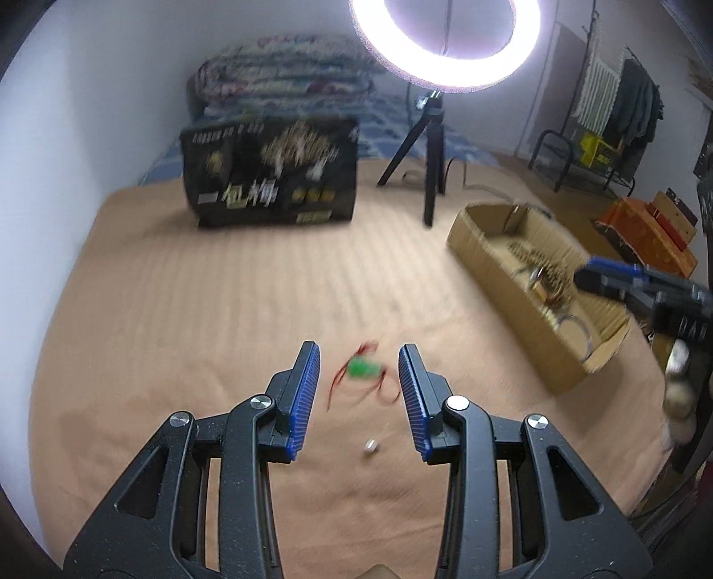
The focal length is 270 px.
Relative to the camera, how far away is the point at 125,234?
0.33 metres

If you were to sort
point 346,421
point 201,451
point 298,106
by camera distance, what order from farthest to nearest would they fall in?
1. point 298,106
2. point 346,421
3. point 201,451

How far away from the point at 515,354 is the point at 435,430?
0.25 meters

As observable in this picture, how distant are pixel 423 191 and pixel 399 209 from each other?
0.09 meters

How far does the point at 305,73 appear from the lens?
0.81 metres

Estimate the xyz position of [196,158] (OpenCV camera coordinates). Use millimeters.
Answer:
(-208, -158, 286)

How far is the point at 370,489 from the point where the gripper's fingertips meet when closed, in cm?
13.6

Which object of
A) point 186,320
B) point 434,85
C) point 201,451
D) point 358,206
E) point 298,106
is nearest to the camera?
point 201,451

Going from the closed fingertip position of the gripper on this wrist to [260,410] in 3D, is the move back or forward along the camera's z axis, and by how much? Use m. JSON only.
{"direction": "back", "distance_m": 0.057}

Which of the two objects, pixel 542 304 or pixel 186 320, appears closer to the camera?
pixel 186 320

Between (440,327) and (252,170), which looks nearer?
(440,327)

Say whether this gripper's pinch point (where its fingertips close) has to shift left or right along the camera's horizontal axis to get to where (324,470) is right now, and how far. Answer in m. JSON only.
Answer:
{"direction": "left", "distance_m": 0.026}

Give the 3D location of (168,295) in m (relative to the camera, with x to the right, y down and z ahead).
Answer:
(-0.223, 0.017, 0.268)

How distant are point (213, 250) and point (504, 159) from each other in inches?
81.10

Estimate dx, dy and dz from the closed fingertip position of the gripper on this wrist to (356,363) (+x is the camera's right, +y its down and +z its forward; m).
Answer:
(-0.001, 0.041, 0.112)

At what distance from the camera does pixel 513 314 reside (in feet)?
0.89

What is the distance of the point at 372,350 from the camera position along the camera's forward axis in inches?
10.07

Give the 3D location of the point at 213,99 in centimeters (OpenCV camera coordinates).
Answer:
(-54.4, -68.6, 76.0)

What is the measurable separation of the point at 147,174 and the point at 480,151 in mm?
977

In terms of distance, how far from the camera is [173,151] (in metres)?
0.61

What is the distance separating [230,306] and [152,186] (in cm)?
38.0

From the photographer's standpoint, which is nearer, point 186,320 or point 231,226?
point 186,320

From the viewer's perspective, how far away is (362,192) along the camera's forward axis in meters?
0.45

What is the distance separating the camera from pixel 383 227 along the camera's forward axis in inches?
15.32

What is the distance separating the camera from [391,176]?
506 mm

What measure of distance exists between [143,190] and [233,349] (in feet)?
1.39

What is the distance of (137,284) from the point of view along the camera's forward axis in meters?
0.27
